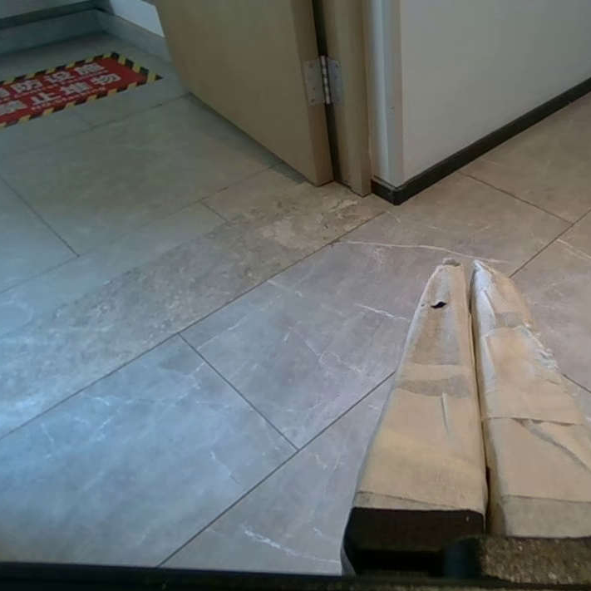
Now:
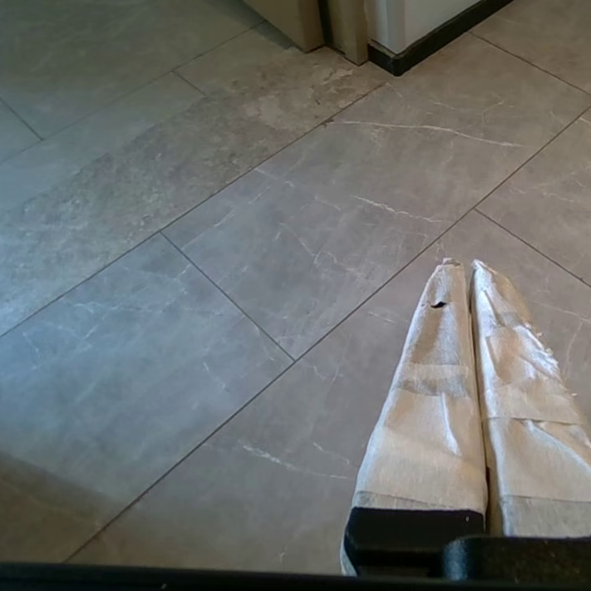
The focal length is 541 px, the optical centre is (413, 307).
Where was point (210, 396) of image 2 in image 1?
[215, 483]
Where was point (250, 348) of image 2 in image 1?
[256, 438]
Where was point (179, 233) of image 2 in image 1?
[195, 335]
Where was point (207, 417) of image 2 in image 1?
[211, 503]
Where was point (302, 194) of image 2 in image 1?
[309, 302]
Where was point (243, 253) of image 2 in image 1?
[253, 353]
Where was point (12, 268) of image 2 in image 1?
[37, 366]
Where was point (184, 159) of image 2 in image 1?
[204, 272]
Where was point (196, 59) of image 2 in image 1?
[221, 191]
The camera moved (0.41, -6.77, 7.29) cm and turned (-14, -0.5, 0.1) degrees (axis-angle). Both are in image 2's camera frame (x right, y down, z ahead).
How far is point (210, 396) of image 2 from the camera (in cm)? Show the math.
Same point in image 1: (215, 483)
Lens distortion: small
Without the rotation = (215, 483) rotated by (14, 0.5, -0.1) degrees = (230, 345)
Disparity in y = 345 − 396 = -51 px
Pixels from centre = 345 − 307 = 38 px
Depth = (focal length × move down − pixels from centre × move ahead) ÷ disparity = (541 × (-6.77) − 38 × 7.29) ÷ (-51) = (-3662.57 − 277.02) ÷ (-51) = -3939.59 ÷ (-51) = 77.2 cm
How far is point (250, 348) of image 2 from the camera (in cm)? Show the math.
Same point in image 1: (256, 438)
Lens distortion: small
Without the rotation = (256, 438) rotated by (14, 0.5, -0.1) degrees = (266, 303)
Disparity in y = 303 − 348 = -45 px
Pixels from centre = 303 − 307 = -4 px
Depth = (focal length × move down − pixels from centre × move ahead) ÷ disparity = (541 × (-6.77) − (-4) × 7.29) ÷ (-45) = (-3662.57 − (-29.16)) ÷ (-45) = -3633.41 ÷ (-45) = 80.7 cm
